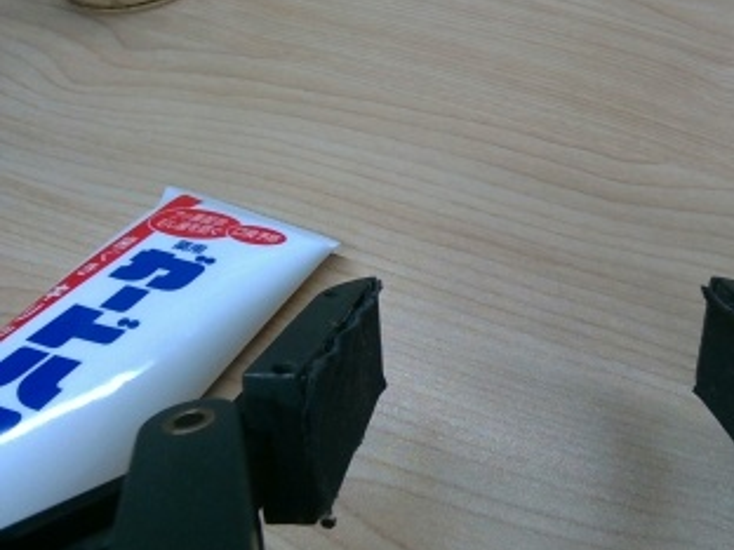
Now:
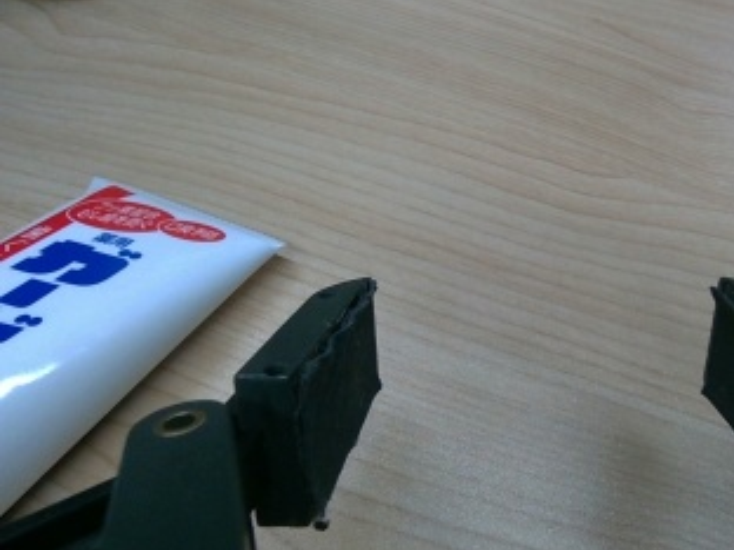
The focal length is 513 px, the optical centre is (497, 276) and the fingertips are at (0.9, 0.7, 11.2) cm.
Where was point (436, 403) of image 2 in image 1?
[484, 389]
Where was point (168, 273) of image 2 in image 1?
[238, 276]
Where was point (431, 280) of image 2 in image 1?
[476, 273]
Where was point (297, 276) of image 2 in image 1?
[352, 272]
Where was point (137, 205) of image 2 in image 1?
[207, 213]
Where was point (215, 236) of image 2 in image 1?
[277, 239]
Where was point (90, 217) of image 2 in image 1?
[168, 226]
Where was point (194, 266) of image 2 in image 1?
[259, 268]
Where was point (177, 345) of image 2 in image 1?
[249, 340]
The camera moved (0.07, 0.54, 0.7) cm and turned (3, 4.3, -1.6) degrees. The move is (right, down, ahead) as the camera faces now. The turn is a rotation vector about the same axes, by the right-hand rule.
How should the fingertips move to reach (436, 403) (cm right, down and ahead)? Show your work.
Same point in image 1: (484, 389)
Lens distortion: small
Without the rotation = (484, 389) rotated by (-3, -4.3, 1.6) degrees = (441, 417)
Parallax in y = 417 - 403 = 14 px
Pixels from centre = 417 - 276 = 141 px
Depth = (focal length * move down - pixels from centre * move ahead) / parallax = (513 * 0.54 - 141 * 0.7) / 14 = (277.02 - 98.7) / 14 = 178.32 / 14 = 12.7 cm
Right of the camera = (x - centre x) * depth / focal length = (436 - 497) * 12.7 / 513 = -1.5 cm
Down from the camera = (y - centre y) * depth / focal length = (403 - 276) * 12.7 / 513 = 3.1 cm
Offset = (right, down, depth) - fingertips = (-1.5, 3.1, 12.7) - (0.9, 0.7, 11.2) = (-2.4, 2.4, 1.5) cm
Between the fingers? no
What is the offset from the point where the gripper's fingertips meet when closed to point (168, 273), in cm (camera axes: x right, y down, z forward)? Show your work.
Same point in image 1: (238, 276)
Lens distortion: small
Without the rotation = (238, 276) rotated by (-3, -4.3, 1.6) degrees = (187, 295)
Parallax in y = 295 - 273 = 22 px
Pixels from centre = 295 - 276 = 19 px
Depth = (focal length * move down - pixels from centre * move ahead) / parallax = (513 * 0.54 - 19 * 0.7) / 22 = (277.02 - 13.3) / 22 = 263.72 / 22 = 12.0 cm
Right of the camera = (x - centre x) * depth / focal length = (168 - 497) * 12.0 / 513 = -7.7 cm
Down from the camera = (y - centre y) * depth / focal length = (273 - 276) * 12.0 / 513 = -0.1 cm
Offset = (right, down, depth) - fingertips = (-7.7, -0.1, 12.0) - (0.9, 0.7, 11.2) = (-8.6, -0.8, 0.8) cm
Between the fingers? no
